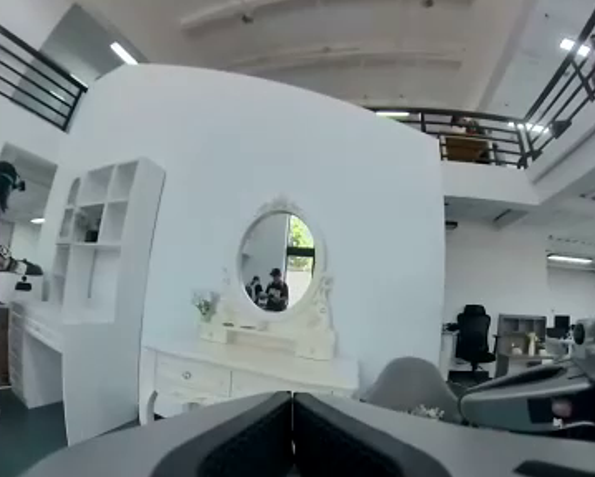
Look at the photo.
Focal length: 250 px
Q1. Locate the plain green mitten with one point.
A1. There isn't a plain green mitten in this view.

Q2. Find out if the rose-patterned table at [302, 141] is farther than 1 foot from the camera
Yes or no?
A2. I can't see the rose-patterned table here.

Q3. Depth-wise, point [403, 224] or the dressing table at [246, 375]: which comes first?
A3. The dressing table at [246, 375].

